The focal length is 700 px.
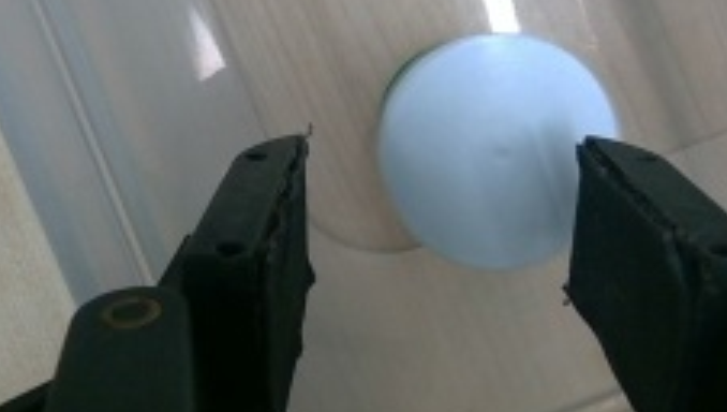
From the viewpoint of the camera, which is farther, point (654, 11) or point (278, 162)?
point (654, 11)

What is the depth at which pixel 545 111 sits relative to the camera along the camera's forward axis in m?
0.128

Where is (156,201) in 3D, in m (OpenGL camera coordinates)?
(-0.051, 0.002, -0.175)

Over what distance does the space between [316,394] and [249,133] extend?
0.227ft

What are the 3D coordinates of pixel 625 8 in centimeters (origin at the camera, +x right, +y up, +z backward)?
(6.3, 4.8, -16.4)

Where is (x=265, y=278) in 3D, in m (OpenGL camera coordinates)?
(-0.010, -0.007, -0.074)

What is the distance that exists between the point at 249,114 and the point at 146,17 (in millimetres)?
33

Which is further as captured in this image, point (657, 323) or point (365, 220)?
point (365, 220)

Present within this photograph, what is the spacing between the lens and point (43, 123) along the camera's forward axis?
0.561ft

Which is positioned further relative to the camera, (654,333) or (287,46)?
(287,46)

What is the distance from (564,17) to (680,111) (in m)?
0.037

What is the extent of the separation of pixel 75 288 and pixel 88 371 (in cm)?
12.7

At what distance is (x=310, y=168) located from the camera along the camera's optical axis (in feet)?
0.565

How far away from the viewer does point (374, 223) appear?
0.574 ft

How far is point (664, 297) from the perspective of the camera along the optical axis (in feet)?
0.245

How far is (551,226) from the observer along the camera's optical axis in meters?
0.135

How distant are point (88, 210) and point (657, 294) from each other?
0.141 meters

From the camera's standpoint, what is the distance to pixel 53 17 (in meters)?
0.165

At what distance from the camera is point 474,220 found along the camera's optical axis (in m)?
0.139

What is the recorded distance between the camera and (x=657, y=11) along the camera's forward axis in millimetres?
164
